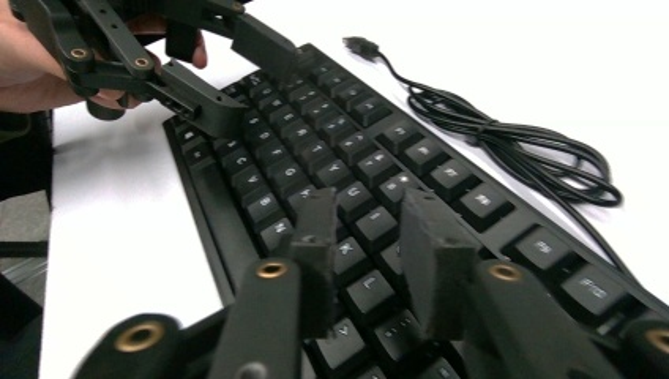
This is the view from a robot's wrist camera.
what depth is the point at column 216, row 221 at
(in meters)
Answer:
0.174 m.
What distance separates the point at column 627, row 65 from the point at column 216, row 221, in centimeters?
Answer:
25.1 cm.
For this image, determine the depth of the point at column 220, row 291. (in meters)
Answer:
0.149 m.
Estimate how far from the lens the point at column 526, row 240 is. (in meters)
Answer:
0.127 m.
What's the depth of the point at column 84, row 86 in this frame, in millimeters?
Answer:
168 mm.
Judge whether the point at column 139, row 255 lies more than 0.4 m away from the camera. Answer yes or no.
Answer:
No.
